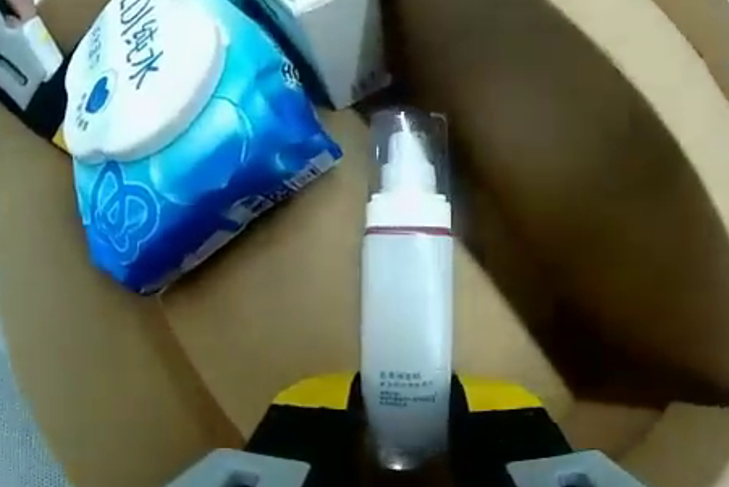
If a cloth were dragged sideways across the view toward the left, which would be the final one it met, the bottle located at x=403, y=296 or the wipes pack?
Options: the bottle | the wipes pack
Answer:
the wipes pack
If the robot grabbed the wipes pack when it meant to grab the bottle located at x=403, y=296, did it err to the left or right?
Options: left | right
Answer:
left
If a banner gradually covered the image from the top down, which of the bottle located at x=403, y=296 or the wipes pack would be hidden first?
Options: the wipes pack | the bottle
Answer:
the wipes pack
